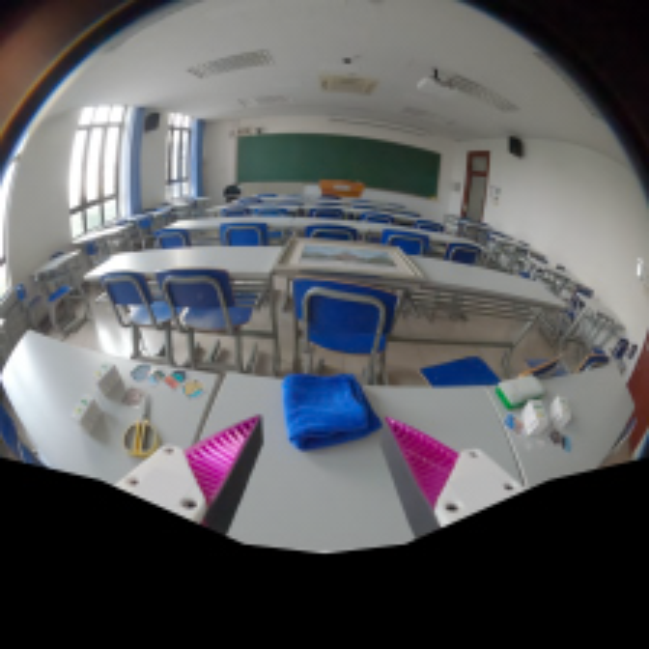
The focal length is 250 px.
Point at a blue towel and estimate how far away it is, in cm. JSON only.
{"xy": [320, 409], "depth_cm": 40.6}
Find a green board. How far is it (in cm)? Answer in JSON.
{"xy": [262, 157], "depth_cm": 547.3}
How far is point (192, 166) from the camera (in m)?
5.070
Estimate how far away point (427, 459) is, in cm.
9.9
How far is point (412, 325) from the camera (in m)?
2.191
